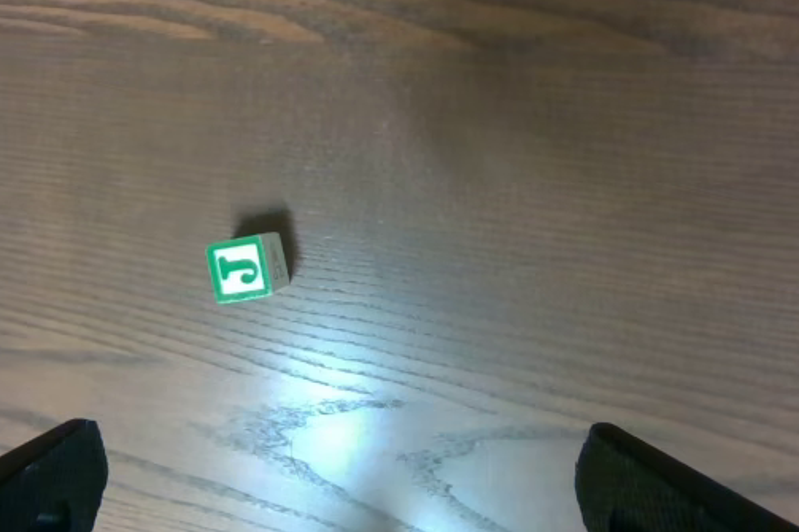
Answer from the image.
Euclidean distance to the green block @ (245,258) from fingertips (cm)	16.0
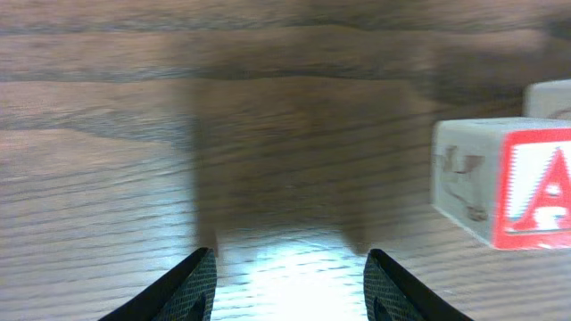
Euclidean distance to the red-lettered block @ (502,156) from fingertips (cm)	6.8
